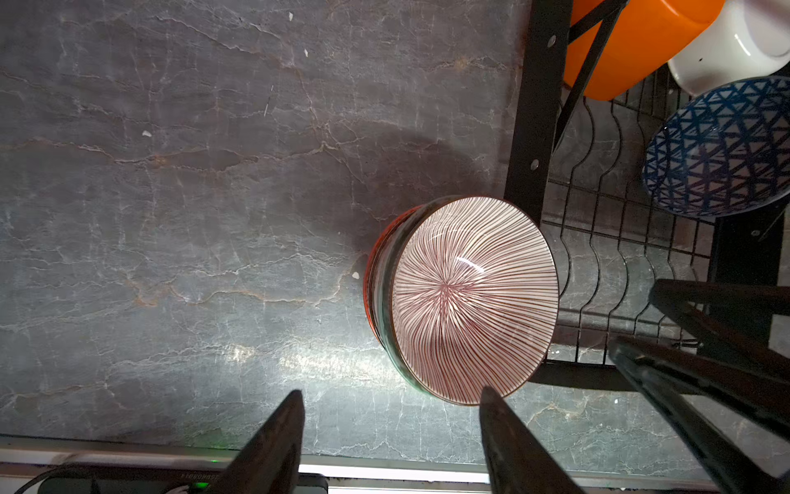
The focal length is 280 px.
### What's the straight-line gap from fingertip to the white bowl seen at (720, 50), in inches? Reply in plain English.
16.1in away.

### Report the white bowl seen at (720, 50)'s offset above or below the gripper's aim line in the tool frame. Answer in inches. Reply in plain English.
Move the gripper 4.8in up.

